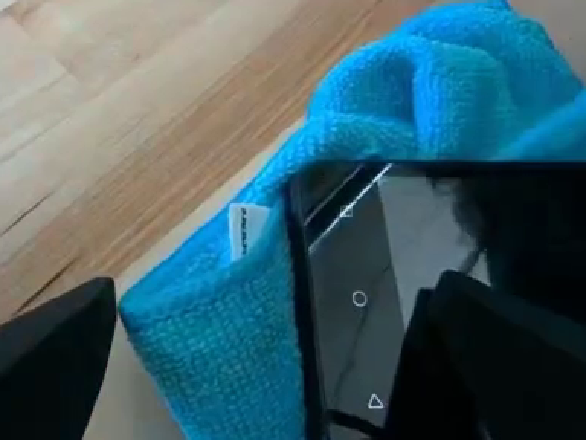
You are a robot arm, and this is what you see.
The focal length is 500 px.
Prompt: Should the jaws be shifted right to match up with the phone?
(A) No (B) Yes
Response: (B)

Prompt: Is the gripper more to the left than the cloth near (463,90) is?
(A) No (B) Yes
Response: (B)

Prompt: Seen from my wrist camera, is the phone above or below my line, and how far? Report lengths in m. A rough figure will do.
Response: 0.01 meters up

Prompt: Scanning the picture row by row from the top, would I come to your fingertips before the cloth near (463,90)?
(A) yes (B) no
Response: (B)

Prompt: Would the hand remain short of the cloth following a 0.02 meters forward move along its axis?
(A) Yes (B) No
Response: (A)

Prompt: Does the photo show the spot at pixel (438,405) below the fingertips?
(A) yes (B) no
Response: (A)

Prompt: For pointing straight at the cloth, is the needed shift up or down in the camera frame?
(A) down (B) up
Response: (B)

